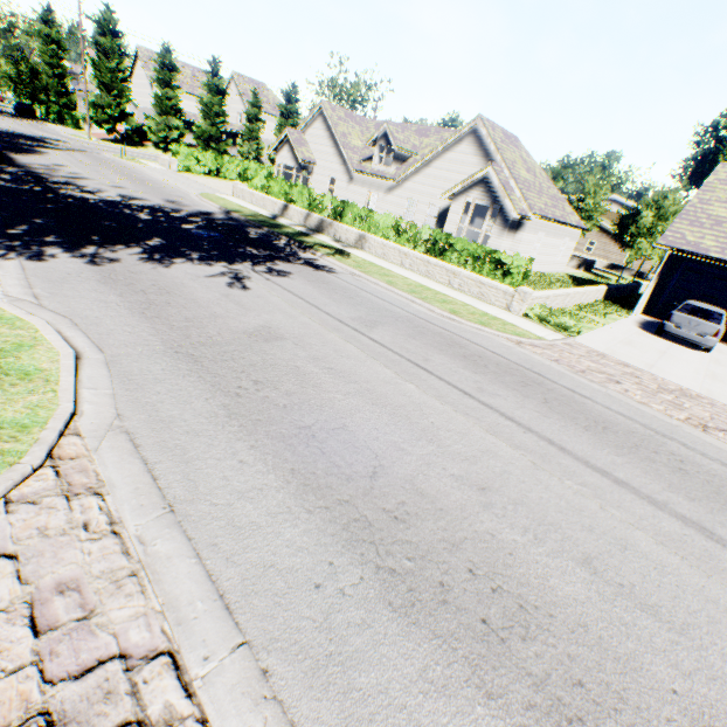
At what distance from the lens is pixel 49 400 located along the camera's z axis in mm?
4149

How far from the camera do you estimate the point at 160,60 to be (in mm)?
41771

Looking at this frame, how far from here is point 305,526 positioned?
3556mm

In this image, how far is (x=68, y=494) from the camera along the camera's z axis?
3276 millimetres

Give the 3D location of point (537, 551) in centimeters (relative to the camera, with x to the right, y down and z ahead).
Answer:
(183, 198, 394)

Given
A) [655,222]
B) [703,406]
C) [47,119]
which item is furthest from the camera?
[47,119]

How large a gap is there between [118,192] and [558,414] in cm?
1967

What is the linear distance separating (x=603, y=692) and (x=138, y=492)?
4.19m

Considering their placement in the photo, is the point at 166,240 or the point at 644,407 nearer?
the point at 644,407

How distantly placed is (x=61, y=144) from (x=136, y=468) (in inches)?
1504

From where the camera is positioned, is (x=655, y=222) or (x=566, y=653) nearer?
(x=566, y=653)

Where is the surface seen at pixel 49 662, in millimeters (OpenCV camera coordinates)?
(-1907, 1816, 2262)

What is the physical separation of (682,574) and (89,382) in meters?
7.30

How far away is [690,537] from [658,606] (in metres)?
1.61

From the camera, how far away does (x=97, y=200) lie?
14.3 m

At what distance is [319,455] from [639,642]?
3.47 meters

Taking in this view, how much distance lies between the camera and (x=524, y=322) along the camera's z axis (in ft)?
40.4

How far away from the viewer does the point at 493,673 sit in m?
2.79

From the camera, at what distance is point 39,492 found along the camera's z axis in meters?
3.23

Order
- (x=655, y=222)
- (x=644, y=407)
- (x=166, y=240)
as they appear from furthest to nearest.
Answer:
(x=655, y=222)
(x=166, y=240)
(x=644, y=407)

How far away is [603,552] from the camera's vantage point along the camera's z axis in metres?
4.16

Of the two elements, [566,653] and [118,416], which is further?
[118,416]

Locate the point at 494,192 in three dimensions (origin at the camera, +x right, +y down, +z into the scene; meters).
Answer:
(7.57, -9.85, 21.59)
